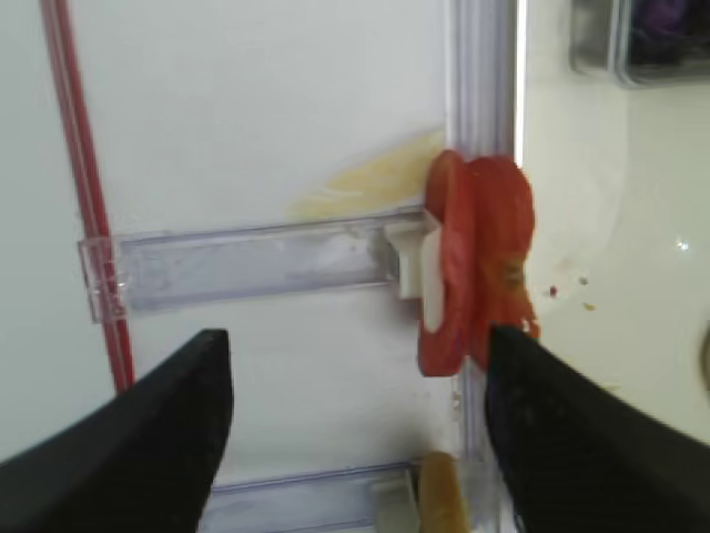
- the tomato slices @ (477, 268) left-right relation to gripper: right
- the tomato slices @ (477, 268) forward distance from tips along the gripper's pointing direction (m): 0.09
